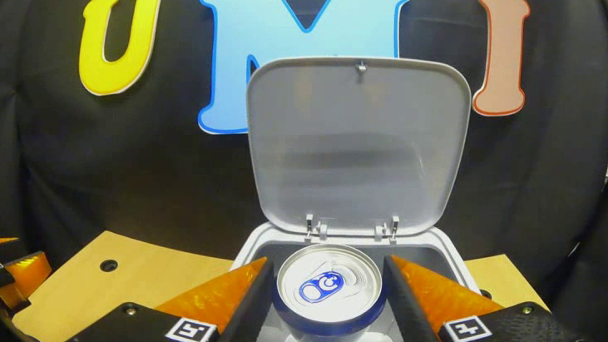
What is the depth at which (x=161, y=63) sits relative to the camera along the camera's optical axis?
39.2 cm

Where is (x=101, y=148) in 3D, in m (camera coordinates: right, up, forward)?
(-0.471, 0.044, 0.480)

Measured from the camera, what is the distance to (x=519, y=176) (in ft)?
1.46

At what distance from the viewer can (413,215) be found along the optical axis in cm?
25.7

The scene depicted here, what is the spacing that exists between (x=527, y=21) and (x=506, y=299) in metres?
0.66

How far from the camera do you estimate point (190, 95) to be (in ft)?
1.35

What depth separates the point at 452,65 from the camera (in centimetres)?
36.4

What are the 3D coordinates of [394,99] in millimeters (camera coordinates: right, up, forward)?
(73, 65, 199)

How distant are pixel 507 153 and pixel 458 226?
210mm

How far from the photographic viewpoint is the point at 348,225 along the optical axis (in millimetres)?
280

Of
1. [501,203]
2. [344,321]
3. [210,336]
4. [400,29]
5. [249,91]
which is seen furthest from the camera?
[501,203]

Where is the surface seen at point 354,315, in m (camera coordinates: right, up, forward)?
(0.024, -0.084, 0.115)

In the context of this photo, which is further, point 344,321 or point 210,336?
point 344,321

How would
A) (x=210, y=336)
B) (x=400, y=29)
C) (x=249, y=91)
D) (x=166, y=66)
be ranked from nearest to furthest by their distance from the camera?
(x=210, y=336)
(x=249, y=91)
(x=400, y=29)
(x=166, y=66)

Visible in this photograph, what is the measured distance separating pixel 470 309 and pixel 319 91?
0.20 meters

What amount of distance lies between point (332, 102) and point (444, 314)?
0.19 meters

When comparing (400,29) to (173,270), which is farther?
(173,270)

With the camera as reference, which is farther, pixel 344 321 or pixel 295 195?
pixel 295 195

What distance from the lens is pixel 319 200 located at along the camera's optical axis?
0.876ft

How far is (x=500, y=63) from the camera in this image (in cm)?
35.1

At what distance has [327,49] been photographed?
0.36 metres

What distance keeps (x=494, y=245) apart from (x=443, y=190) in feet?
1.59

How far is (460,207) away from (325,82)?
0.45 metres
